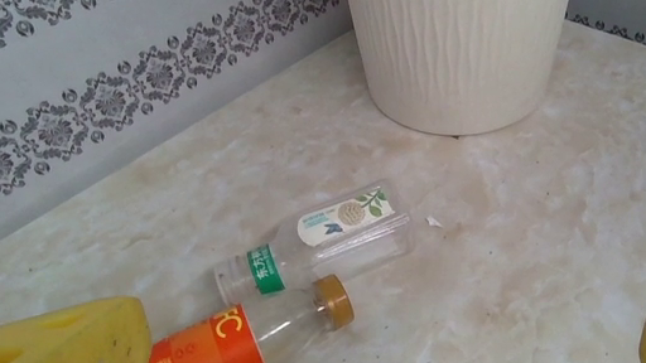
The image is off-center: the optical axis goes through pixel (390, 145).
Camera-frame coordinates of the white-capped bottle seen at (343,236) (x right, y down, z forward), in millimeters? [-37, 72, 396]
